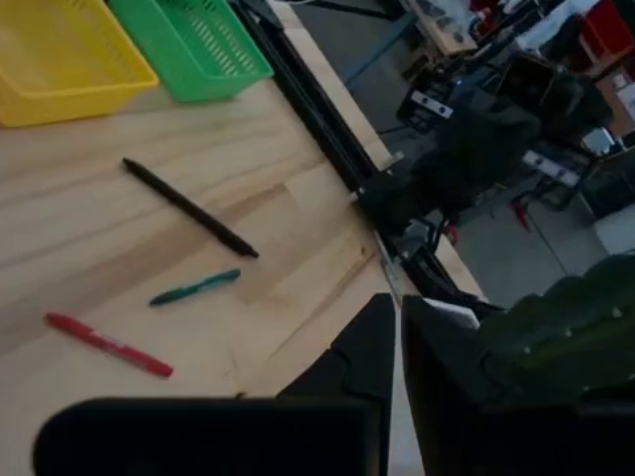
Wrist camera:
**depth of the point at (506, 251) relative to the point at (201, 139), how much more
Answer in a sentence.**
The gap is 283.7 cm.

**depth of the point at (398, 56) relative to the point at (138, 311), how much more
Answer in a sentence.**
The gap is 321.4 cm.

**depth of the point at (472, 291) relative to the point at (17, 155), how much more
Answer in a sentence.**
The gap is 39.6 cm.

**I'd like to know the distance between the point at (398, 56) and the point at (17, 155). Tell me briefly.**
Approximately 365.2 cm.

